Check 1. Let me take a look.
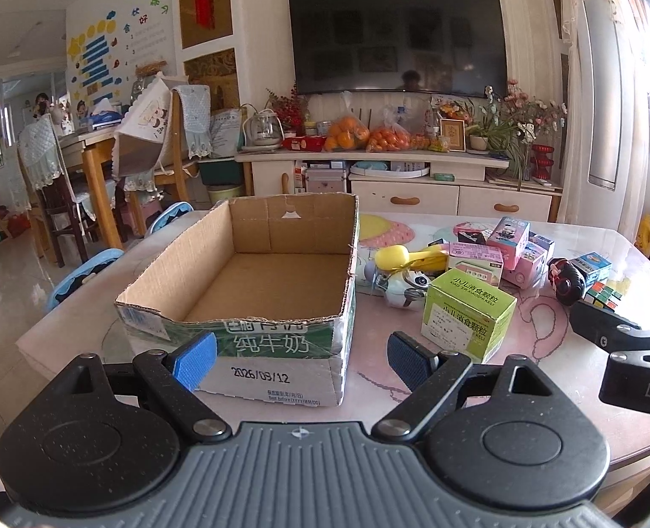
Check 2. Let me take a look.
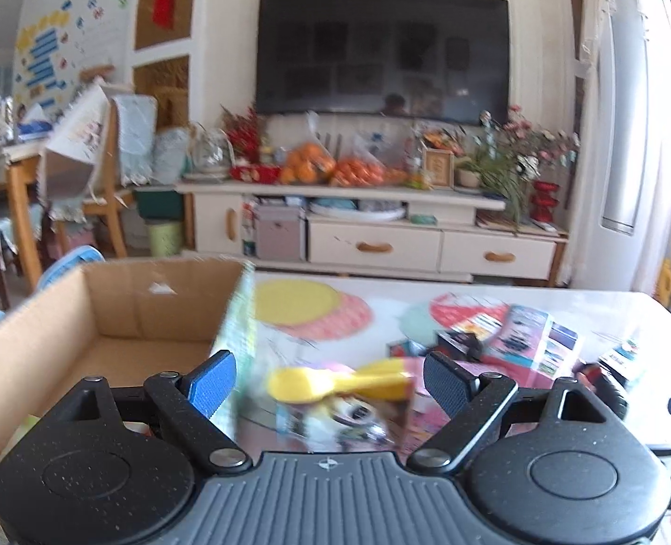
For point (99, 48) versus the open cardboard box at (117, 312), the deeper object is point (99, 48).
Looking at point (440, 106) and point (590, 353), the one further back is point (440, 106).
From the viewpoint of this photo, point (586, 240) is 115.6 cm away.
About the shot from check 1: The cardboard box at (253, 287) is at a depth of 41.4 cm.
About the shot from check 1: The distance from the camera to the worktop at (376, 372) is 28.2 cm.
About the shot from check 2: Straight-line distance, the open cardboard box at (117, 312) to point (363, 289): 34.9 cm.
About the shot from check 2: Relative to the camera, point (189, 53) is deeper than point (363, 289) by 91.5 cm.
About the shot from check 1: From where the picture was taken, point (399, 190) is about 138.1 cm away.
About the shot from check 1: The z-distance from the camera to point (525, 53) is 109.5 cm.
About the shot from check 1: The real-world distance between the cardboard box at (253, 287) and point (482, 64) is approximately 155.1 cm.
